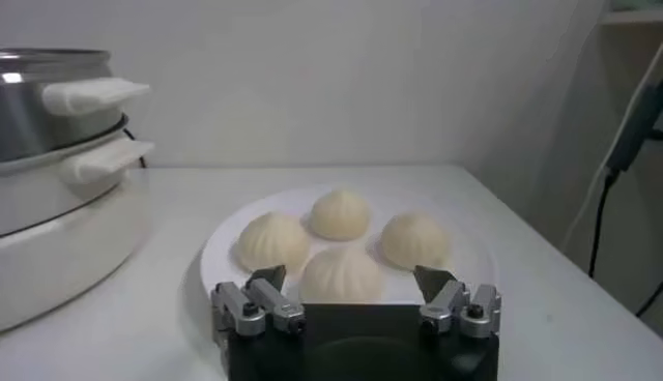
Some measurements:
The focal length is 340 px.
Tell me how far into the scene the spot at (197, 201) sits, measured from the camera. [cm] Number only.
51.0
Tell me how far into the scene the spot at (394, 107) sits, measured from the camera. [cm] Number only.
57.0
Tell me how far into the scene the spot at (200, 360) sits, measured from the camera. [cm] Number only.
27.3
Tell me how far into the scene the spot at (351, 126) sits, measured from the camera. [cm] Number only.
58.1
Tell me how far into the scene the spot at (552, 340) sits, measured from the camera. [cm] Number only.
29.8
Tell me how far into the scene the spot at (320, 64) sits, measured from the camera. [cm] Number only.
54.4
